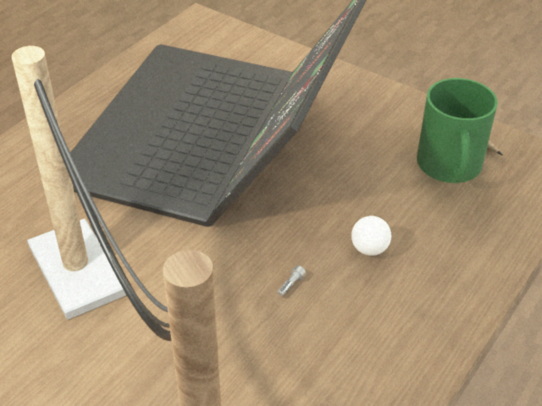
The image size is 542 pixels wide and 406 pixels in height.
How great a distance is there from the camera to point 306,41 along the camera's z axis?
239.7cm

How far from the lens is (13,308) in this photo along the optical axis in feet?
2.886

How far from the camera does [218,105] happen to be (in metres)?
1.108

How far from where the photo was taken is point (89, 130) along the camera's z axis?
1070mm

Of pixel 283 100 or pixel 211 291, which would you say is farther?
pixel 283 100

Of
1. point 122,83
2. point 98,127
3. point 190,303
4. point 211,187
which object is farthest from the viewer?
point 122,83

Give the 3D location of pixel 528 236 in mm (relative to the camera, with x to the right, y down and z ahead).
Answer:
(290, 38, 959)

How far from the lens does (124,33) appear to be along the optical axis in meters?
2.419

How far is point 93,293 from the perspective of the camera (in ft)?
2.870

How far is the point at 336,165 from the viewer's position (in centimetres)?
104.4

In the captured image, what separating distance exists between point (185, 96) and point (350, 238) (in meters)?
0.317

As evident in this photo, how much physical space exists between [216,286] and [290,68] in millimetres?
410

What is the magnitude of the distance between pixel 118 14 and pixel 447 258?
1.792m

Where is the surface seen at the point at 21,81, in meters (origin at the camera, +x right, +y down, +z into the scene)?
(-0.214, -0.104, 0.729)

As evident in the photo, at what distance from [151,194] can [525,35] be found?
68.68 inches

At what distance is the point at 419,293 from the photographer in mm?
897
